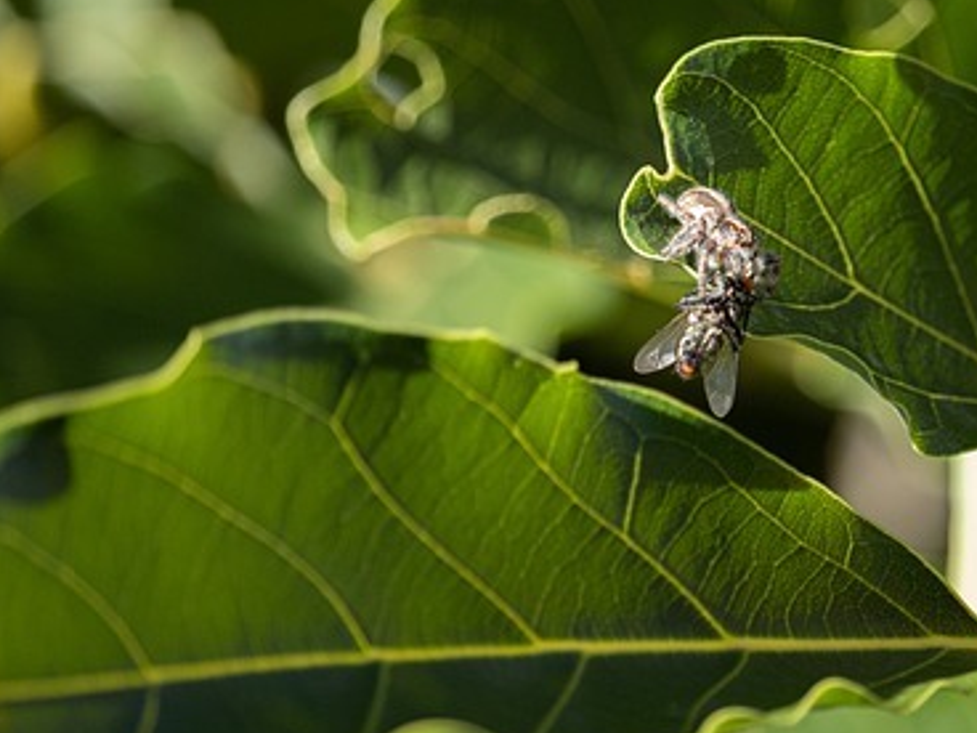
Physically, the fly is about 1.8 cm in length.
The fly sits 26.6 cm from the camera.
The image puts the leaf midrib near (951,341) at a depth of 27.7 cm.
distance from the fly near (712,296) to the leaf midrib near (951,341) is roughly 2.3 cm
